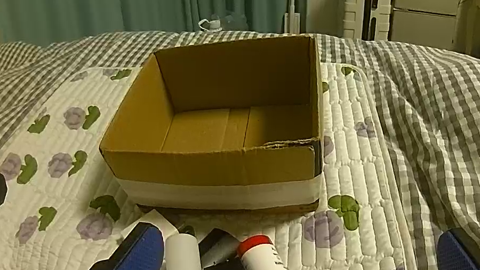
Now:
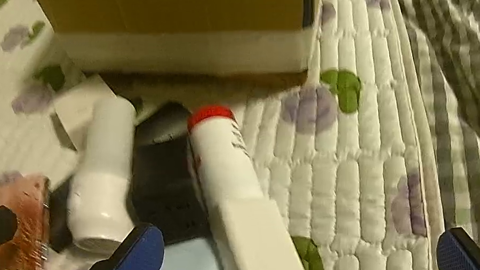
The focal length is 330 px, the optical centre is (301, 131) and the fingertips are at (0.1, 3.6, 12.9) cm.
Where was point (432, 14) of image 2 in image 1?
[408, 133]
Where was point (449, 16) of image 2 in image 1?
[421, 138]
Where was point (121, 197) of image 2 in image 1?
out of view
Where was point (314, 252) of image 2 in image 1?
out of view
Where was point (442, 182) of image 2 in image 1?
out of view
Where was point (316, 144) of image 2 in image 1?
[331, 255]
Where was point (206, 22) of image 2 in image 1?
[242, 179]
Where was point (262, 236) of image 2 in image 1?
out of view
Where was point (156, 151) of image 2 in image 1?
out of view
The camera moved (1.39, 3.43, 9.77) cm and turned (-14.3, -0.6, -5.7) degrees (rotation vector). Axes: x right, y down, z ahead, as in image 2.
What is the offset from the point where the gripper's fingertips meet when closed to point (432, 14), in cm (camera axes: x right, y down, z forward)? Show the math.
Match in image 1: (408, 133)
Lens distortion: too large to triangulate
Depth ≈ 29.7 cm
Right of the camera ≈ 13.1 cm
Down from the camera ≈ -11.7 cm
Offset = (right, down, depth) - fingertips = (13.1, -11.7, 29.7) - (0.1, 3.6, 12.9) = (13.0, -15.3, 16.8) cm
Would the fingertips close on that exact spot? no
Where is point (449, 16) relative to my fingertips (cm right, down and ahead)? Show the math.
Match in image 1: (421, 138)
Lens distortion: too large to triangulate
Depth ≈ 26.5 cm
Right of the camera ≈ 13.4 cm
Down from the camera ≈ -10.4 cm
Offset = (right, down, depth) - fingertips = (13.4, -10.4, 26.5) - (0.1, 3.6, 12.9) = (13.3, -14.0, 13.6) cm
Would the fingertips close on that exact spot? no
